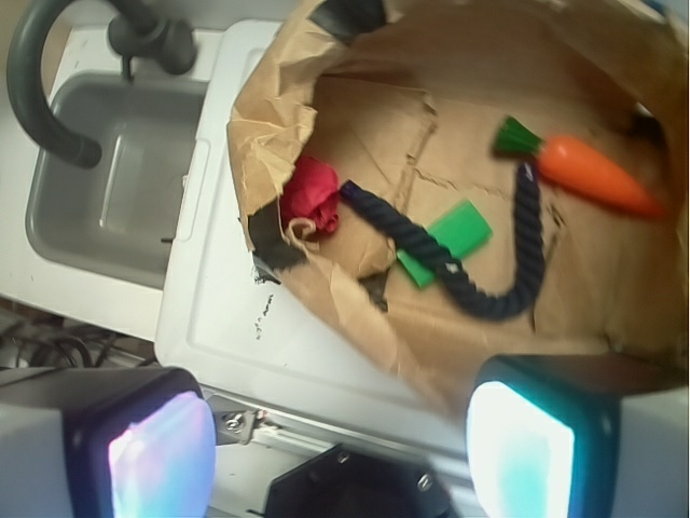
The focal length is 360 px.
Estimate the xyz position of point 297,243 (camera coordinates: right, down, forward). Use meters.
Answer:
(-0.012, -0.008, 0.138)

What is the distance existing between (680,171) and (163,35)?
1.286ft

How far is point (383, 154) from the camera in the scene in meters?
0.27

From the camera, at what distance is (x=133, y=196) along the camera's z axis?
1.291 ft

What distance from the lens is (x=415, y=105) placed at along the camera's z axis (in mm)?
258

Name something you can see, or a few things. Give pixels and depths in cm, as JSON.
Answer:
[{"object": "grey sink", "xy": [109, 194], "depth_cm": 39.8}, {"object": "white counter", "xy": [231, 323], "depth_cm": 28.6}, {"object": "crumpled brown paper tray", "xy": [268, 139], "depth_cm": 16.7}, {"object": "dark curved faucet", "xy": [29, 99], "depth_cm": 19.3}]

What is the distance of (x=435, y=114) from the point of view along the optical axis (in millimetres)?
255

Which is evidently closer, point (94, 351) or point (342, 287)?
point (342, 287)

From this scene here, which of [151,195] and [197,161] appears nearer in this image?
[197,161]

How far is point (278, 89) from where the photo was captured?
0.17m

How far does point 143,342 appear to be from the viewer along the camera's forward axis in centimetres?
32.2

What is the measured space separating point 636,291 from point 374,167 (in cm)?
20.4

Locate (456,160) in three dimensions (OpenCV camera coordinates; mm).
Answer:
(95, -77, 260)

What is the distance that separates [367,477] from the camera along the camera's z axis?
254 millimetres

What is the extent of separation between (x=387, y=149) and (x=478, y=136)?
0.222 feet

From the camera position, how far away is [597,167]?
0.22 m

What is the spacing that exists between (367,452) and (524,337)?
143 mm

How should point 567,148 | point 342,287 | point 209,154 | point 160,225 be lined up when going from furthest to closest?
point 160,225, point 209,154, point 567,148, point 342,287
